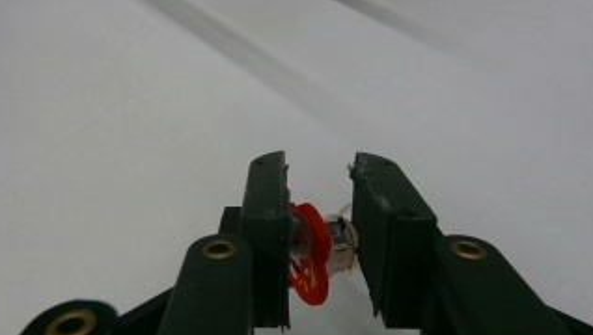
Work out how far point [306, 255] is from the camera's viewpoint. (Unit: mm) approx. 89 millimeters
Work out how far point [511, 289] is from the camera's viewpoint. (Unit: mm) approx. 61 millimeters
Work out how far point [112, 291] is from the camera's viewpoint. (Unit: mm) approx. 136 millimeters
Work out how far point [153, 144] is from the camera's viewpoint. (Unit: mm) approx. 172 millimeters
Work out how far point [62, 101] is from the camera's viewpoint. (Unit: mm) approx. 189 millimeters
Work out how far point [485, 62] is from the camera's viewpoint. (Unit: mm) approx. 189 millimeters
